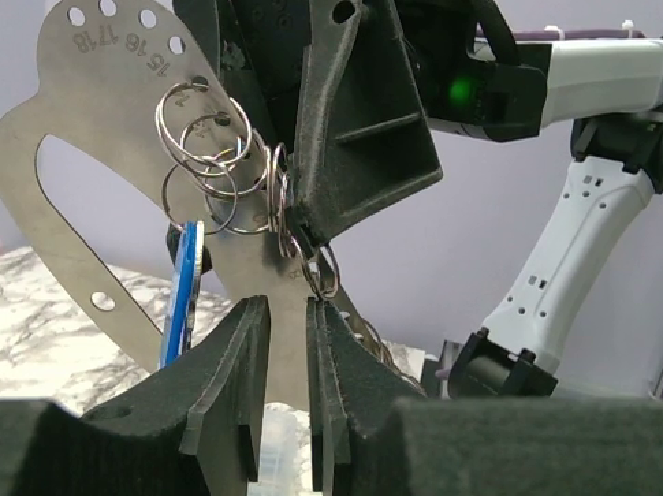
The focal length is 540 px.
How far back from the lens is the spot at 41,309? Say it as you would aloud.

Seventy-two centimetres

How far back from the lens is the spot at 26,354? Say it as you would aloud.

Sixty-one centimetres

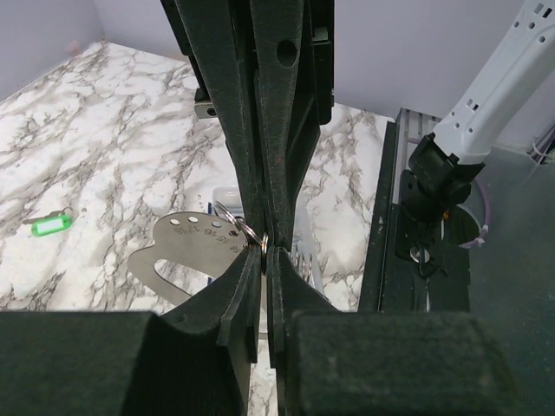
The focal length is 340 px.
How far back from the lens is the spot at 206,256? Say it as you would aloud.

Sixteen centimetres

How far back from the lens is the spot at 202,30? Say it as you would aloud.

Thirteen centimetres

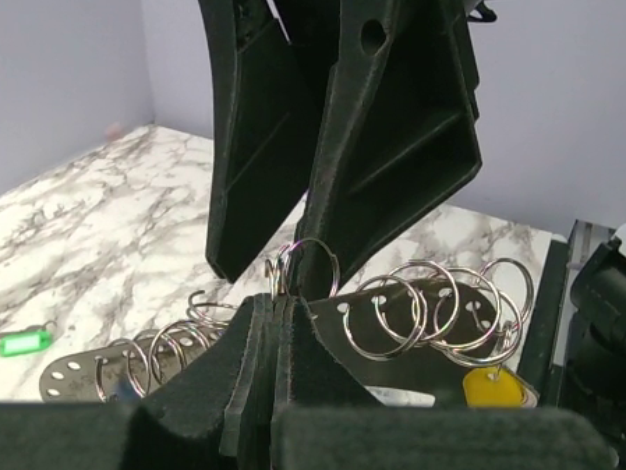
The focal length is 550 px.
How far back from the lens is the spot at 547,149? Say it as you would aloud.

Seventy-four centimetres

How far back from the lens is the spot at 591,303? Say it as you would aloud.

Forty-six centimetres

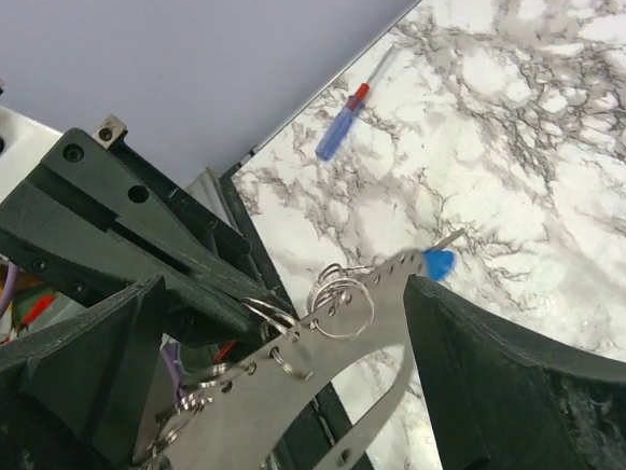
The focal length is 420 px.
How far back from the lens is the spot at 82,45? Say it as you would aloud.

Fifty-four centimetres

How far back from the lens is the spot at 469,35? Say it as you would aloud.

Fifty-four centimetres

